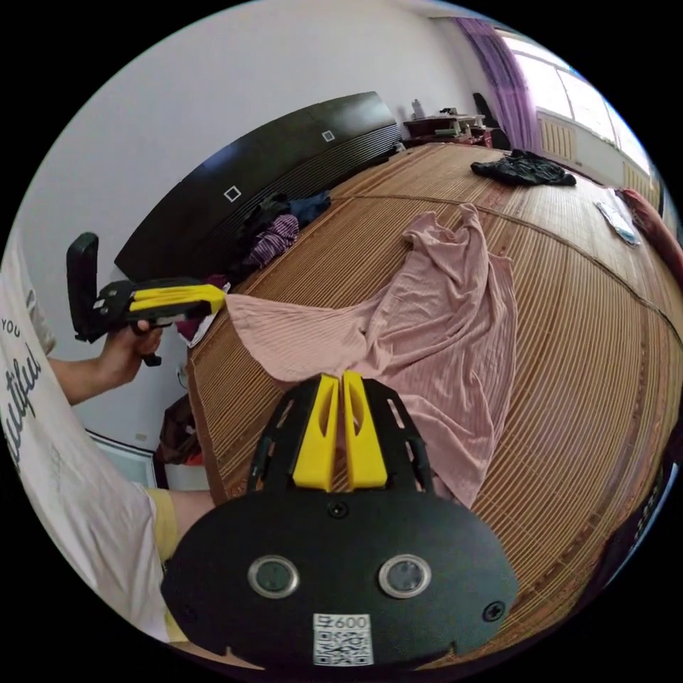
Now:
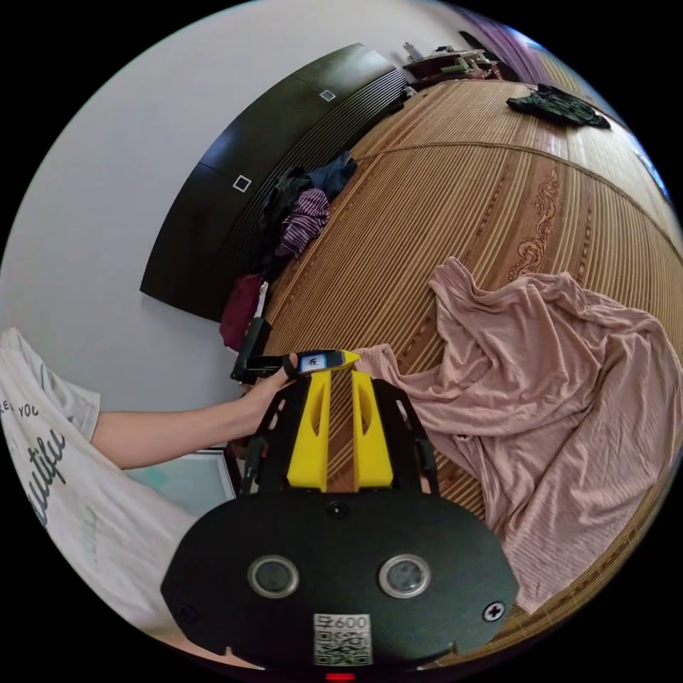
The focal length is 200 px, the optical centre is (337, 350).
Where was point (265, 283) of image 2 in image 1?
[227, 284]
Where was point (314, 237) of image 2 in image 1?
[279, 254]
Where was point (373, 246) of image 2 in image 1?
[323, 267]
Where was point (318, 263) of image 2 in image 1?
[277, 275]
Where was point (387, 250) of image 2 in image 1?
[332, 271]
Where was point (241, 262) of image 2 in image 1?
[211, 264]
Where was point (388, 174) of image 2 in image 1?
[351, 215]
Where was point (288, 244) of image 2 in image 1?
[256, 255]
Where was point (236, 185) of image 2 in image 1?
[227, 194]
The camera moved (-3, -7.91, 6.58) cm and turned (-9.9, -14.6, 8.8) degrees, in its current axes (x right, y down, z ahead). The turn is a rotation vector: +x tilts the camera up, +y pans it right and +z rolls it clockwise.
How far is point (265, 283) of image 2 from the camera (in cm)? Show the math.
Same point in image 1: (227, 284)
Lens distortion: too large to triangulate
Depth ≈ 58.3 cm
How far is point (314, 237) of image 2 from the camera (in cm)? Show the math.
Same point in image 1: (279, 254)
Lens distortion: too large to triangulate
Depth ≈ 52.1 cm
